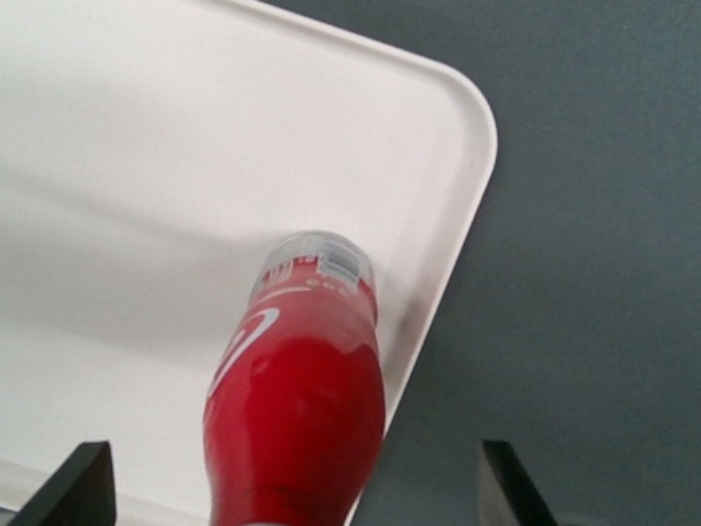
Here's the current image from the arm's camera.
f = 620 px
> the depth at the coke bottle at pixel <297, 401> in inches?
5.9
> Which object has the greater depth, point <275, 175> or point <628, 401>?
point <628, 401>
> How far into the scene is the pale pinkish tray at pixel <48, 177>, counting from the camera in inches?
10.3
> Where along the depth axis is point <297, 297>, counting from the camera in inches?
7.7
> Estimate how far from the lens point <332, 287> is. (Unit: inches)
8.3
> The pale pinkish tray at pixel <48, 177> and point <297, 297>: distance in inches?
5.6
> Is it the case that point <265, 106> lies farther from the camera than point <626, 505>?
No
> How far apart, point to point, are point <332, 287> and the coke bottle at pixel <297, 401> in inches?
2.6
